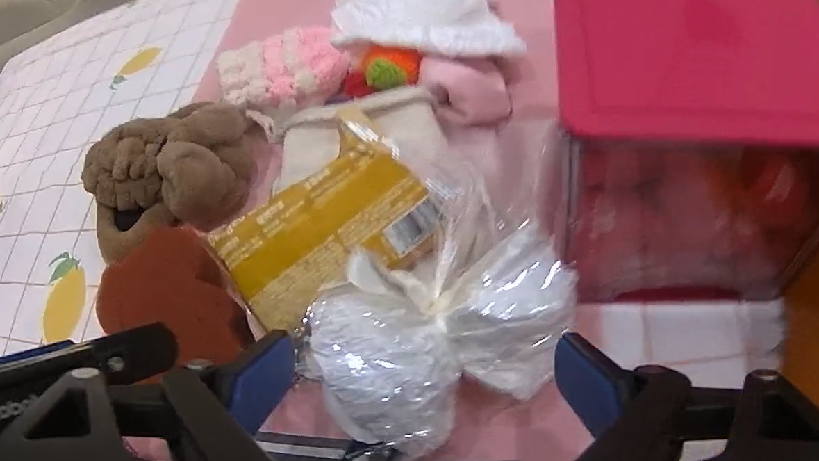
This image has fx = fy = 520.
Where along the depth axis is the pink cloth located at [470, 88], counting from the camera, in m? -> 0.286m.
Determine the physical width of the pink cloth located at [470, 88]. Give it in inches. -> 1.9in.
